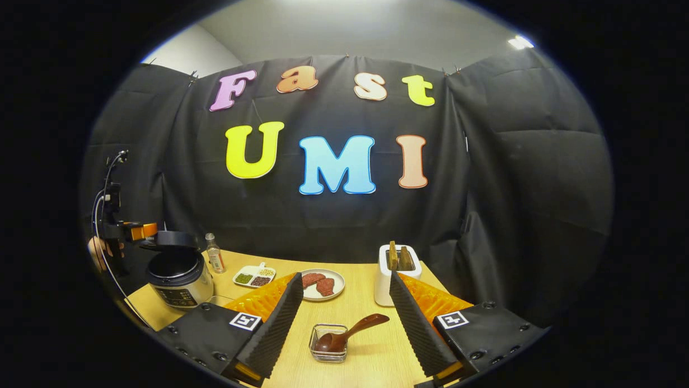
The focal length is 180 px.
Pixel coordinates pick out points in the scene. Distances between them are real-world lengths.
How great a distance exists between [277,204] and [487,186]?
1.019 meters

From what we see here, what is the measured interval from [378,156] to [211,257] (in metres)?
0.866

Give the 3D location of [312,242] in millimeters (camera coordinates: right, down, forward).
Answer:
(-149, 252, 784)

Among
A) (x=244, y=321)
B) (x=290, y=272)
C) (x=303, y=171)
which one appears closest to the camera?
(x=244, y=321)

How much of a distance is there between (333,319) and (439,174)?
837 millimetres

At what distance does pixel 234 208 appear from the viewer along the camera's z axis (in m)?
0.769

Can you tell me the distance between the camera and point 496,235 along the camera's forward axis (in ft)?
1.936

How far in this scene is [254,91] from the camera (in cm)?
74.3

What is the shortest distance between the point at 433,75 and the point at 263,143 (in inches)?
47.08

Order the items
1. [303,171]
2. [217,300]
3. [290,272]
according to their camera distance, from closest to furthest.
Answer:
[217,300], [290,272], [303,171]

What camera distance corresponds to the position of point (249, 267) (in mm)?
602

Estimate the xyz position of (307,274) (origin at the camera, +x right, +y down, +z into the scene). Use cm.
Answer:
(-13.6, 33.4, 58.7)

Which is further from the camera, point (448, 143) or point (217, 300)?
point (448, 143)

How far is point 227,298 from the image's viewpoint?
1.266 feet

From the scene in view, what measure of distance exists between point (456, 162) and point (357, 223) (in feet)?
2.080

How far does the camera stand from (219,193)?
29.90 inches

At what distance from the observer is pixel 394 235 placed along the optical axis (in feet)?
2.650

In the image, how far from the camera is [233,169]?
754 millimetres

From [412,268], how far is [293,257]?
1.862 feet

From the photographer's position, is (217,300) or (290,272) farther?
(290,272)

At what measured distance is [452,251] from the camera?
788 mm

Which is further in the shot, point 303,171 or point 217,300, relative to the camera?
point 303,171

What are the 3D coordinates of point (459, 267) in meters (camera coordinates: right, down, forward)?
(0.613, 0.440, 0.735)
